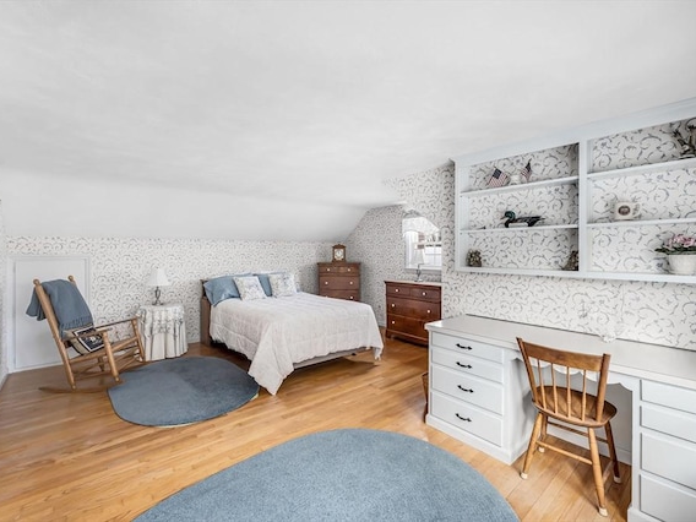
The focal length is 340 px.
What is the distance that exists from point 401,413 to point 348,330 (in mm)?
1264

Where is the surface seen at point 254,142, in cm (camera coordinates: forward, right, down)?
(262, -73, -92)

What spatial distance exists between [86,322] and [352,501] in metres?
3.38

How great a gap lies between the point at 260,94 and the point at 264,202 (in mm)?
3246

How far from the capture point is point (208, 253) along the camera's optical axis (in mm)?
5416

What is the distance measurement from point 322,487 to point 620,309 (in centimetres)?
231

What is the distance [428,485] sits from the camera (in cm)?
208

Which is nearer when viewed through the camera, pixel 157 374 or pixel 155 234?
pixel 157 374

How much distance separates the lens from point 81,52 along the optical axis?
1420 mm

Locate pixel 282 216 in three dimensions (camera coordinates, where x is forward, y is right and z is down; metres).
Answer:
(5.51, -1.07, -0.73)

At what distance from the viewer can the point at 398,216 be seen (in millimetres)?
6033

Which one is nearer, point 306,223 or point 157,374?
point 157,374

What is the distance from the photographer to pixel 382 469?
222 cm

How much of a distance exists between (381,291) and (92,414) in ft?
15.0

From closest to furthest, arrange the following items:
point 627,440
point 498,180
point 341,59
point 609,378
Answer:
point 341,59 → point 609,378 → point 627,440 → point 498,180

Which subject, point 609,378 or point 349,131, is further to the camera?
point 349,131

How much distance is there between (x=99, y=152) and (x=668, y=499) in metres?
4.33

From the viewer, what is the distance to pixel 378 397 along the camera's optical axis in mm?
3332

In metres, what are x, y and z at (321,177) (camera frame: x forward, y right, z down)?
(3.76, -0.30, -0.93)

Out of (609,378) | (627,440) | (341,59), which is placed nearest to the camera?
(341,59)

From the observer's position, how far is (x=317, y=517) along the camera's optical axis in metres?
1.82

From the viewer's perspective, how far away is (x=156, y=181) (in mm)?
3775

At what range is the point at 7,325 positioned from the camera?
12.4 feet
